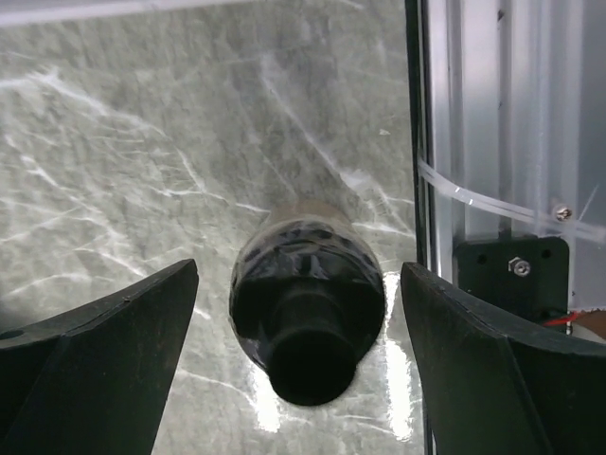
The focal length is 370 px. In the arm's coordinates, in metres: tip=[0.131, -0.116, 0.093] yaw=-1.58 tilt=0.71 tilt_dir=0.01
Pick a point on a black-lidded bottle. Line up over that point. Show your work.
Black-lidded bottle: at (308, 296)
Going straight down, the gripper lands at: (296, 271)
Gap right in the picture: about 0.006 m
Gap up in the picture: about 0.002 m
Picture right, in the arm's axes = (cos(yaw), sin(yaw)) = (cos(-1.58), sin(-1.58)) = (-0.009, -1.000)
Picture up, in the arm's axes = (-sin(yaw), cos(yaw)) = (1.000, -0.009)
Move = gap right * picture right + gap up * picture up = 0.006 * (-0.009, -1.000) + 0.002 * (1.000, -0.009) = (0.002, -0.006) m
Target = tip + move = (0.131, -0.116) + (0.002, -0.006) = (0.133, -0.122) m
Length of the move = sqrt(0.002^2 + (-0.006)^2) = 0.006 m
Lined up before the move (within 0.02 m)? 0.006 < 0.02, so yes
